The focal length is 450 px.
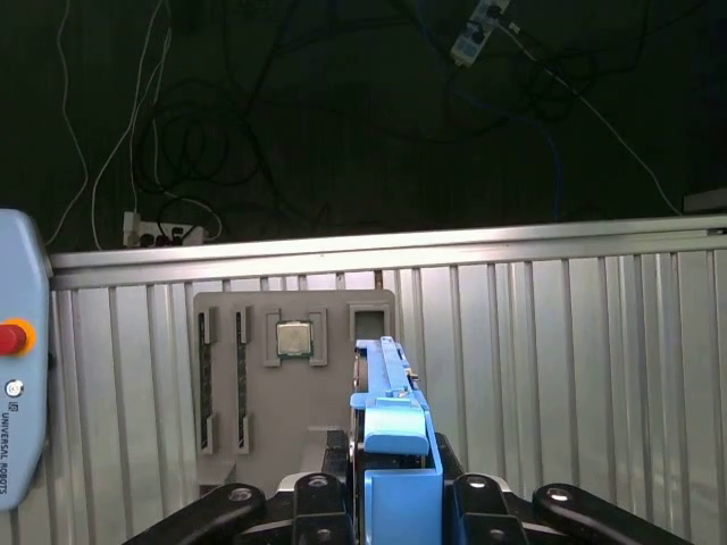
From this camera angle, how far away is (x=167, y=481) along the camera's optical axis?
0.472 meters

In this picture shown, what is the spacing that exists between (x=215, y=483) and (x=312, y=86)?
1138 mm

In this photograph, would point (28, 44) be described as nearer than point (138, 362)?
No

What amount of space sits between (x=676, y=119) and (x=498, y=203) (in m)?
0.593

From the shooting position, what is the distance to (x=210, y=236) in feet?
4.241

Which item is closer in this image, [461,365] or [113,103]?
[461,365]

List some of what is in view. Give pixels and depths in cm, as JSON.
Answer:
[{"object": "disk", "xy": [392, 397], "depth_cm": 14.0}]

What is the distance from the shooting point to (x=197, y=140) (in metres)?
1.291

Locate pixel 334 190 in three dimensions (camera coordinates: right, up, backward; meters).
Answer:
(-0.083, 0.254, -1.296)

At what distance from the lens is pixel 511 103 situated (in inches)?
51.30

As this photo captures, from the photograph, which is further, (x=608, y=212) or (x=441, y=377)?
(x=608, y=212)

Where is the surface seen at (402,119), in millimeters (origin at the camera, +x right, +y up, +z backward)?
(113, 458, -1295)

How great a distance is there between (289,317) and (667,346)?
40.7 cm

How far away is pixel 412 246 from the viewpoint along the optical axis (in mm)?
474

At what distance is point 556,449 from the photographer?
1.573ft

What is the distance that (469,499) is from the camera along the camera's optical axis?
0.103 m

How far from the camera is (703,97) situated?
1.319 meters

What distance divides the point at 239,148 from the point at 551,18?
0.984 metres
